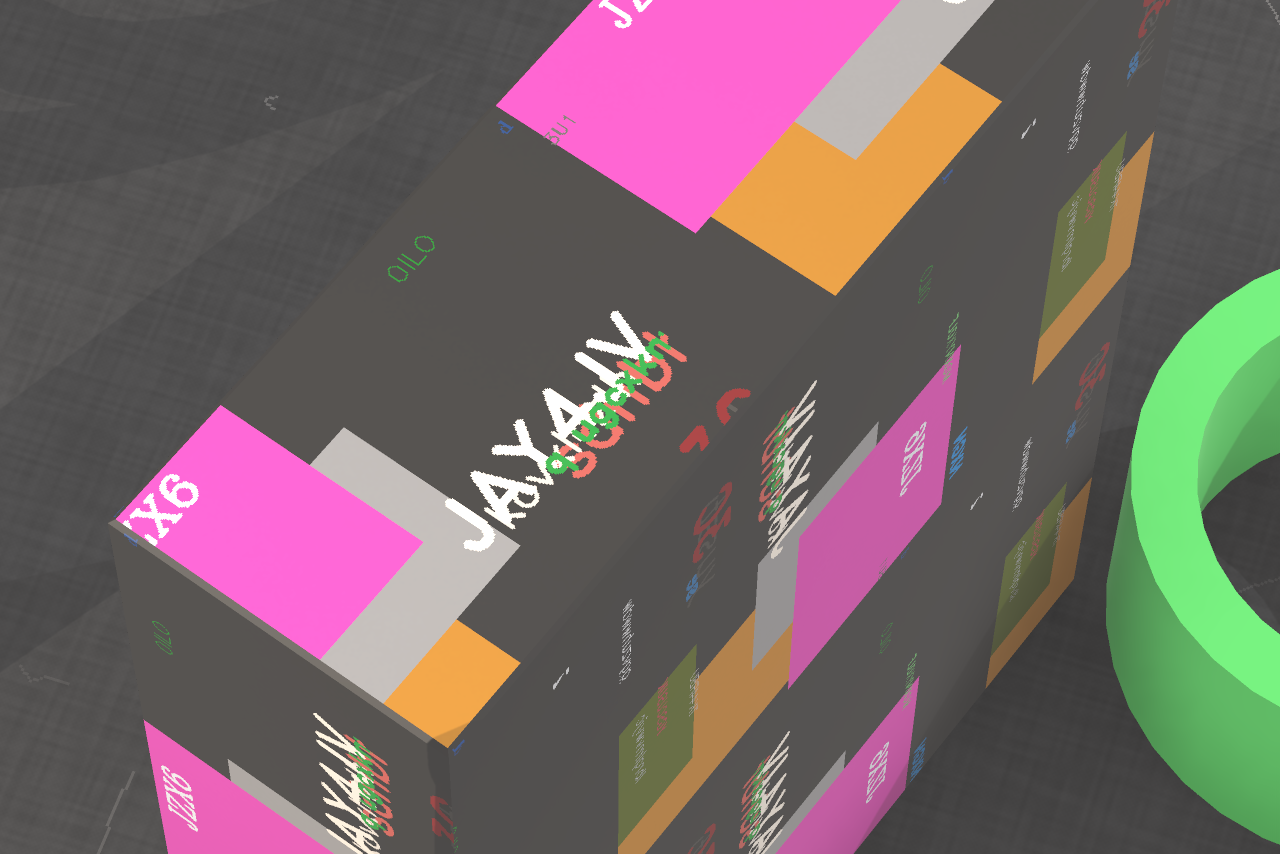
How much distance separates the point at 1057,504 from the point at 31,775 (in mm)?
187

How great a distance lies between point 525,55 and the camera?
0.939m

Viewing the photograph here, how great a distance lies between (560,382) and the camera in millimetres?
655

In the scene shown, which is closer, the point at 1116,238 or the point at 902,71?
the point at 902,71

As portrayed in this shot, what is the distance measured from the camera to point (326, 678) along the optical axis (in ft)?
2.083

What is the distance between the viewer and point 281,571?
640mm

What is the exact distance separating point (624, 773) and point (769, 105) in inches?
3.93

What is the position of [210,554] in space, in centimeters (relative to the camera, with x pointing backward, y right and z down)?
(-64.1, -5.6, 1.7)

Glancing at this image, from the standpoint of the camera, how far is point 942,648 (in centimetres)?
82.6

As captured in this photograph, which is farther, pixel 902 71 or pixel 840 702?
pixel 840 702

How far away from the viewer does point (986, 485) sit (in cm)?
78.9

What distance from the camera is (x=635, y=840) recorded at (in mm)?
727

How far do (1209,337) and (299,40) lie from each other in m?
0.196

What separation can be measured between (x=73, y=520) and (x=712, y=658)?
8.41 inches

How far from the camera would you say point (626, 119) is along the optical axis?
0.676m

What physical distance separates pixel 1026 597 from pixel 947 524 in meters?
0.081

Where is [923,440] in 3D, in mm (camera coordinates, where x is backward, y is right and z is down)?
(-740, 43, 2)

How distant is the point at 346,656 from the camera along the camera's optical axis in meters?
0.634

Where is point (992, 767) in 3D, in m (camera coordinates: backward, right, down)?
(-0.864, 0.062, 0.060)

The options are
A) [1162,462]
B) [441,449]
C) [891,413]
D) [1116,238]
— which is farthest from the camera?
[1162,462]

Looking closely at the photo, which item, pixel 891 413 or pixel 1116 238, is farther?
pixel 1116 238

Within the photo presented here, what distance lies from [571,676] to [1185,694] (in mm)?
214

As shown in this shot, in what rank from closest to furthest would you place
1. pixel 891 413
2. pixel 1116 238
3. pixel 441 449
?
1. pixel 441 449
2. pixel 891 413
3. pixel 1116 238
